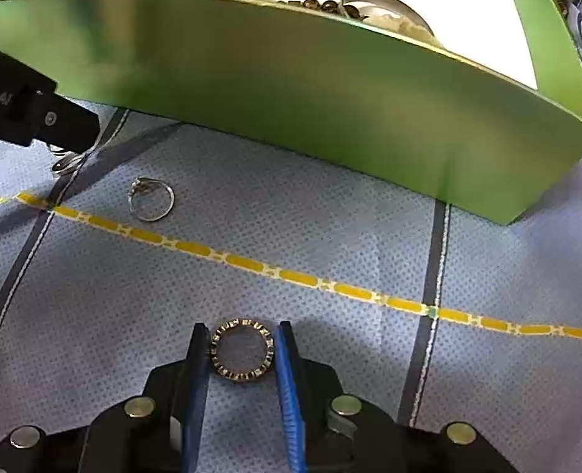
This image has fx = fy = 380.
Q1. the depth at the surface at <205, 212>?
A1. 15.1 cm.

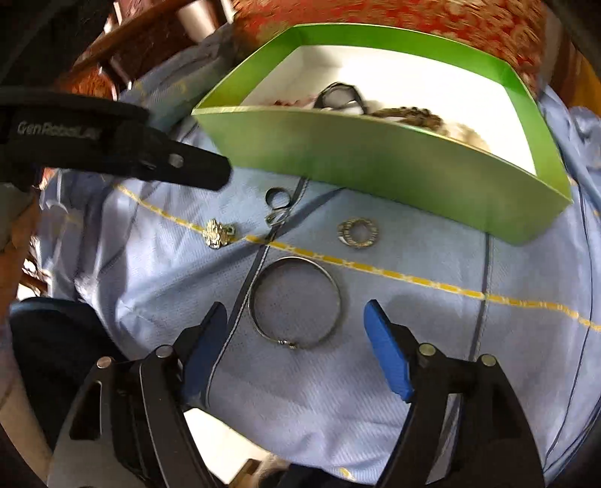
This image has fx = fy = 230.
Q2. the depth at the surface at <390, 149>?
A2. 11.6 cm.

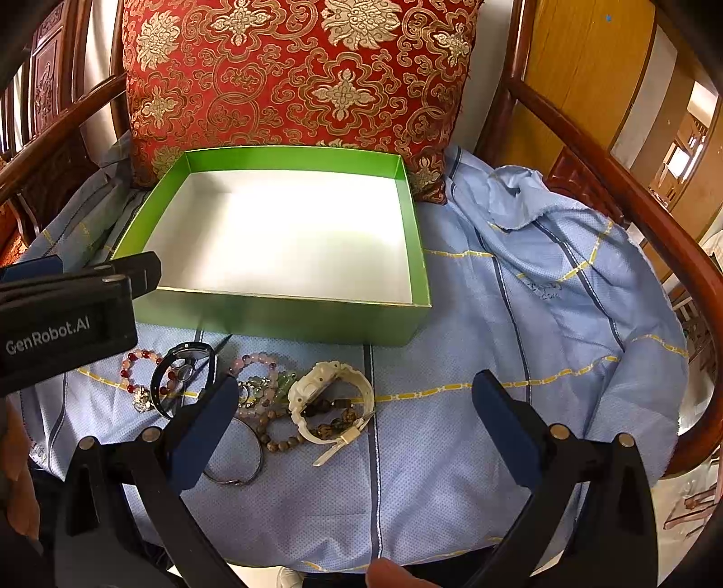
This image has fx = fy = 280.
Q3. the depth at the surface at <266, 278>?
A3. 27.0 cm.

